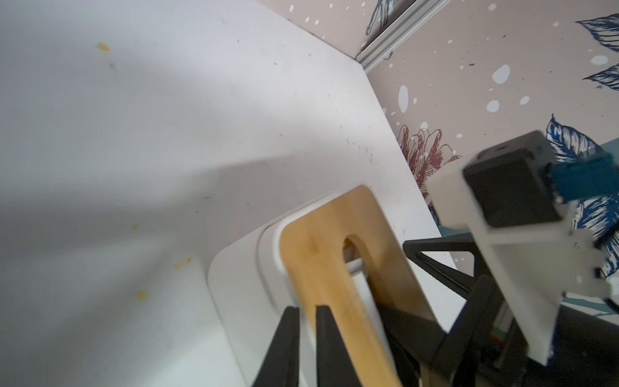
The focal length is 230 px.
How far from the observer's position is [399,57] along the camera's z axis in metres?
0.609

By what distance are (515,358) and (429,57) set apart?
25.14 inches

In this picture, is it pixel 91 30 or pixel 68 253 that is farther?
pixel 91 30

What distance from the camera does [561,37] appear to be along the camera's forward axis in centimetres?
42.9

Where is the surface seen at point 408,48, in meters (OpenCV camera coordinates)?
(0.263, -0.359, 0.591)

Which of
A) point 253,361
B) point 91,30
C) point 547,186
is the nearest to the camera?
point 547,186

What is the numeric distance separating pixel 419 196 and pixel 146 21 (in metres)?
0.548

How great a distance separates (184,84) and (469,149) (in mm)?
609

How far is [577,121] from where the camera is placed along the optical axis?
17.18 inches

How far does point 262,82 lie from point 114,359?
0.261 m

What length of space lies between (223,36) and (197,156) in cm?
15.7

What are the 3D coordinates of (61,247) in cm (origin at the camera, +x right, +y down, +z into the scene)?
(-12.1, 2.5, 11.2)

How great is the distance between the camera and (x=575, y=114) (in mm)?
436

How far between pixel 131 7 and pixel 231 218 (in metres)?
0.184

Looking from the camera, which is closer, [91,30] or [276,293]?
[276,293]

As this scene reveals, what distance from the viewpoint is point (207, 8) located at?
0.250 m

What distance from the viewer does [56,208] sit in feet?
0.380

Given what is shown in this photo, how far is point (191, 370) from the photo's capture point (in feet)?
0.431

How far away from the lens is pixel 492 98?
50.5 centimetres

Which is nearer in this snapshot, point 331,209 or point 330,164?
point 331,209

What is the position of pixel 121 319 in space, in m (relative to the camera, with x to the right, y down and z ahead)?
(-0.096, 0.060, 0.119)

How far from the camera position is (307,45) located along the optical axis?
40.6 cm

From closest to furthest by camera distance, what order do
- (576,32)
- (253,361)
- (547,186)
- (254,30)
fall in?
(547,186) → (253,361) → (254,30) → (576,32)
